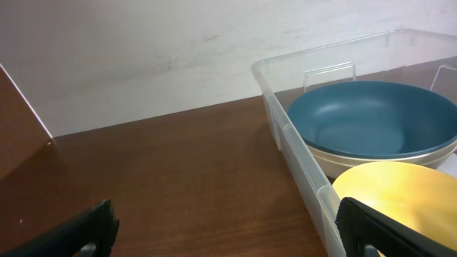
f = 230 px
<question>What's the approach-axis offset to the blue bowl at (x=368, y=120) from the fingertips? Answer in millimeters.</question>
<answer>268 mm</answer>
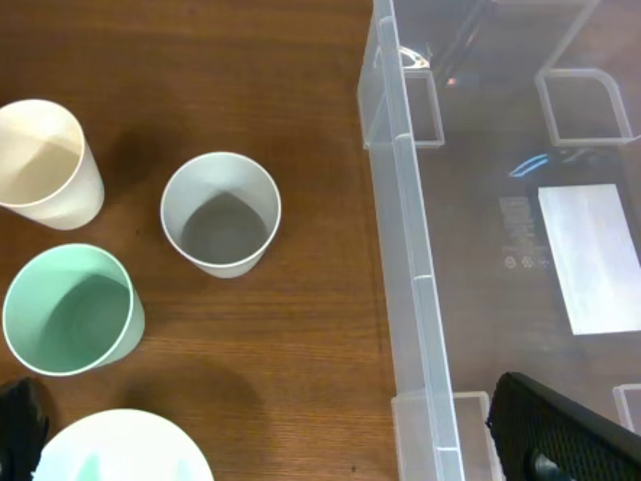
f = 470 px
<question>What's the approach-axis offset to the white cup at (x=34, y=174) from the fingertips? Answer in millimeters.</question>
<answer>272 mm</answer>
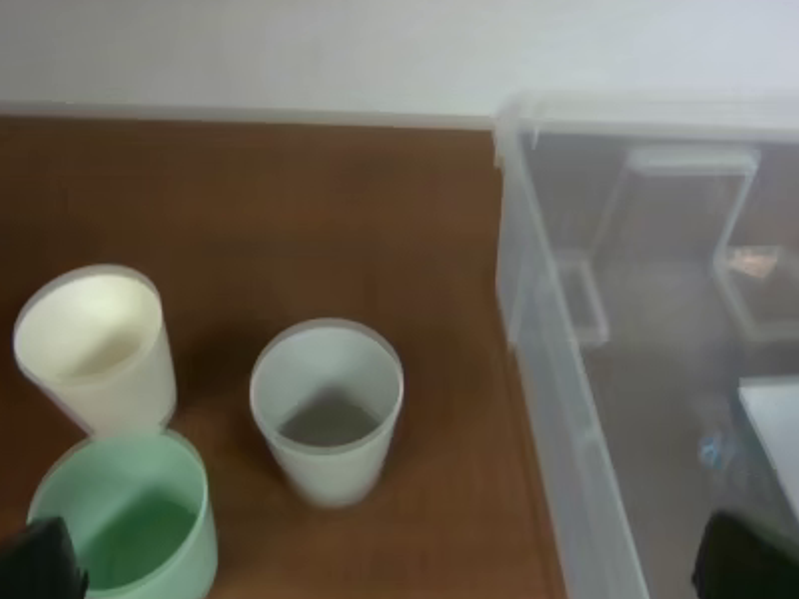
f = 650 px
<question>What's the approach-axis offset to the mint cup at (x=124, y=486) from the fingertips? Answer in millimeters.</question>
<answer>187 mm</answer>
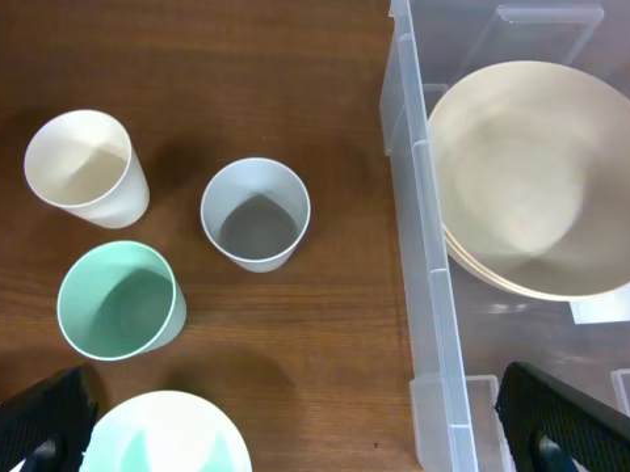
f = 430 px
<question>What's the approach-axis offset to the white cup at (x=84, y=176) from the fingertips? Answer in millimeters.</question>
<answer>272 mm</answer>
